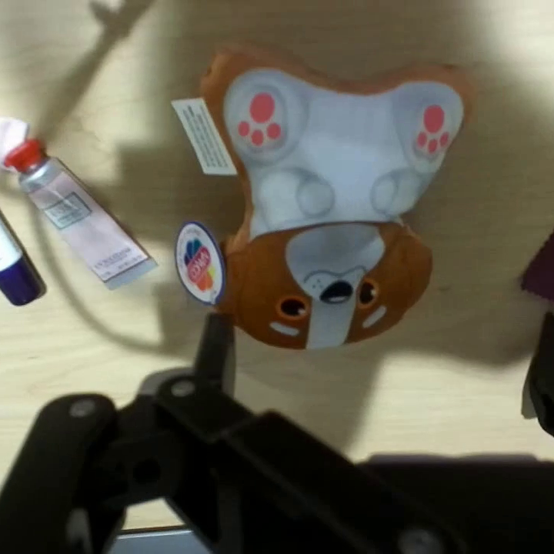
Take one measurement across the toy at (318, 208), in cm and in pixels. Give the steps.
Actual size ≈ 10.3 cm
Opposite edges: (307, 348), (330, 79)
Apparent size = √((330 − 307)² + (348 − 79)²) = 270 px
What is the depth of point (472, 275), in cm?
29.9
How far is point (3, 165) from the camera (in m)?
0.253
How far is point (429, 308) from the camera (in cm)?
30.9
